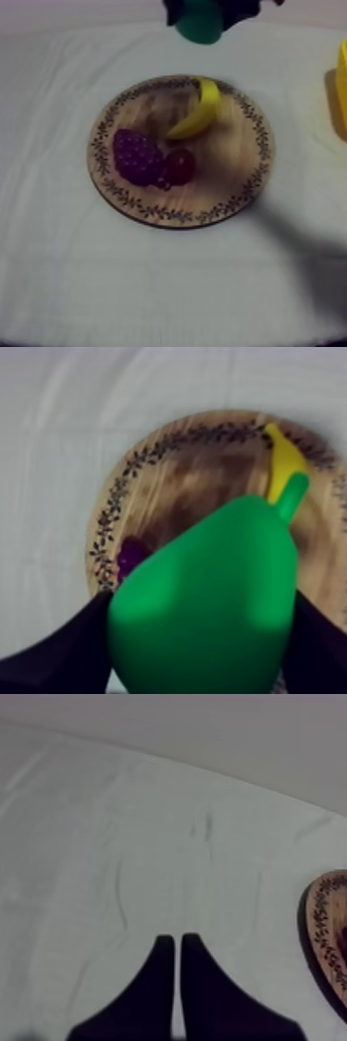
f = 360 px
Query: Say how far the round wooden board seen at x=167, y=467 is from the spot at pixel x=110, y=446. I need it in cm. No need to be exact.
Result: 8 cm
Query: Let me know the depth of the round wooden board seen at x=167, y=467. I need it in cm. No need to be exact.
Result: 37 cm
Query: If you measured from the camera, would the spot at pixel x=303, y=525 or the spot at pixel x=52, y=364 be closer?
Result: the spot at pixel x=303, y=525
